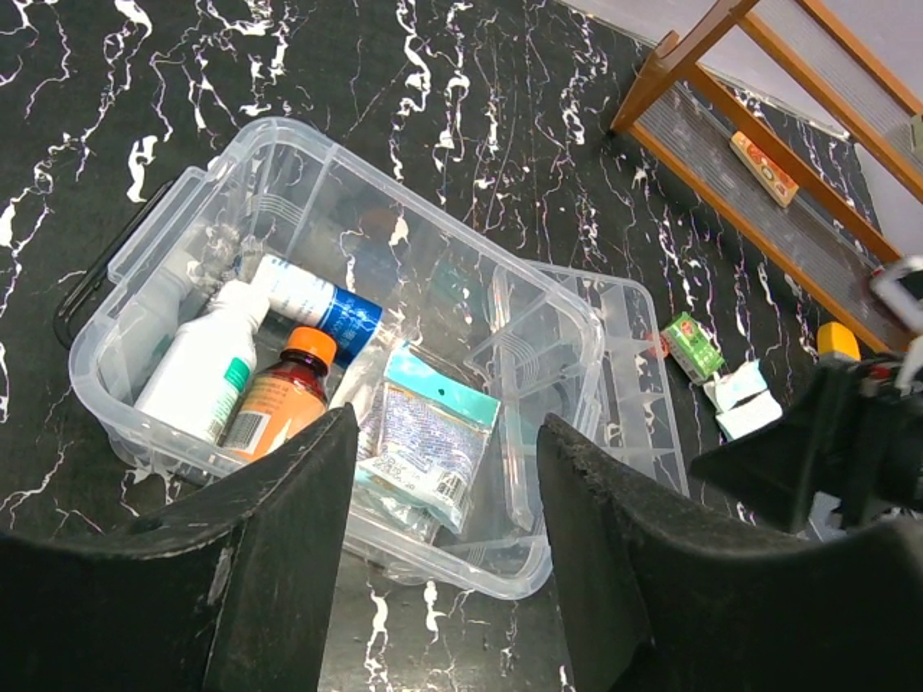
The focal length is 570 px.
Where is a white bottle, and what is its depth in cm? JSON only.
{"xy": [193, 389], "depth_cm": 28.5}
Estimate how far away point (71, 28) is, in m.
0.37
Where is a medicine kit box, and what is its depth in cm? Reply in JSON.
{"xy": [550, 339], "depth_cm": 33.4}
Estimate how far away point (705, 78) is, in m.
0.65
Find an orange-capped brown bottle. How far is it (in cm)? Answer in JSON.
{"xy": [286, 397], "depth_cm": 30.4}
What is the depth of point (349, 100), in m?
0.45
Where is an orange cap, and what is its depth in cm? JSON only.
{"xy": [306, 339], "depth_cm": 33.1}
